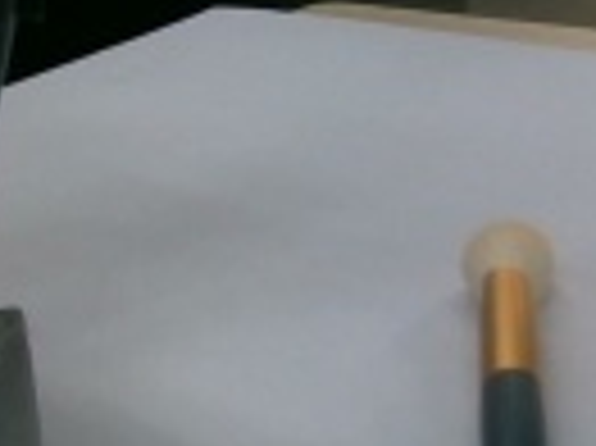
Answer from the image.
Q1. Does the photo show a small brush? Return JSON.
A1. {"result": true}

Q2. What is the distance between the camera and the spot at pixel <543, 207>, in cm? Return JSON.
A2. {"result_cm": 36.7}

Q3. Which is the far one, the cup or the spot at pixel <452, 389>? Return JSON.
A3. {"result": null}

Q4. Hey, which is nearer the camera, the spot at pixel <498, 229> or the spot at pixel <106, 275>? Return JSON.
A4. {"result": "spot at pixel <498, 229>"}

